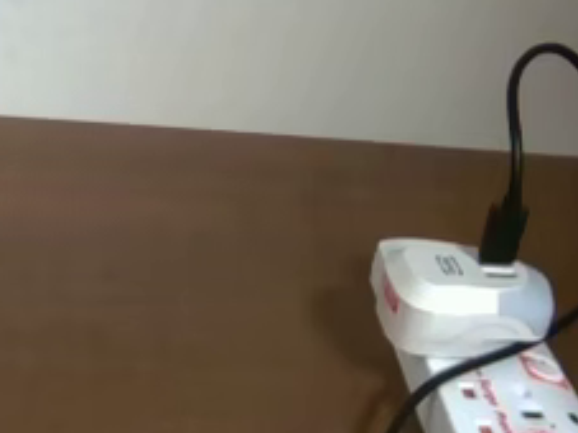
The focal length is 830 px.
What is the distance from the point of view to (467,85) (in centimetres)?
64.3

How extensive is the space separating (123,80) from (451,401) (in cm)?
35.4

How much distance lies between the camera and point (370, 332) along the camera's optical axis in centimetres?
43.2

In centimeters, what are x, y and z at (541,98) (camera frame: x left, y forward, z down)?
(-18.1, 65.8, -8.8)

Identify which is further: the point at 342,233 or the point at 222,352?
the point at 342,233

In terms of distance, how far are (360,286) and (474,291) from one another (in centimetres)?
10.4

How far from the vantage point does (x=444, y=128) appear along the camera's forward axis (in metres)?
0.658

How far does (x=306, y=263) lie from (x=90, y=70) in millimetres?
232

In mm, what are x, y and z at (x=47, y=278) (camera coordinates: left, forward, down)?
(127, 422, 33)

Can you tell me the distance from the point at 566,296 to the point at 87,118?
34.3 centimetres

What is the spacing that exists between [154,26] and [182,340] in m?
0.273

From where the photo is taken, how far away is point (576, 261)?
537 millimetres

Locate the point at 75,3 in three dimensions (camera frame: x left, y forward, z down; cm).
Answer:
(15.0, 56.5, -15.0)

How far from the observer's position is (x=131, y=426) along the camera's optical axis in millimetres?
339

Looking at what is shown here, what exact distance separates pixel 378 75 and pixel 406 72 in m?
0.020

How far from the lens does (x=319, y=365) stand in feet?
1.315

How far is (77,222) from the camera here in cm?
47.8

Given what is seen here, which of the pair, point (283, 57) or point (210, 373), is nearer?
point (210, 373)

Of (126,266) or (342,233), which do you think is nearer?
(126,266)

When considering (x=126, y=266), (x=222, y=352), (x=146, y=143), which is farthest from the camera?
(x=146, y=143)

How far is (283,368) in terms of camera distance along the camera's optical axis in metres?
0.394

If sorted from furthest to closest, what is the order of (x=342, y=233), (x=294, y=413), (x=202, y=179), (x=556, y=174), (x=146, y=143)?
(x=556, y=174), (x=146, y=143), (x=202, y=179), (x=342, y=233), (x=294, y=413)

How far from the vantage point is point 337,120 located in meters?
0.642
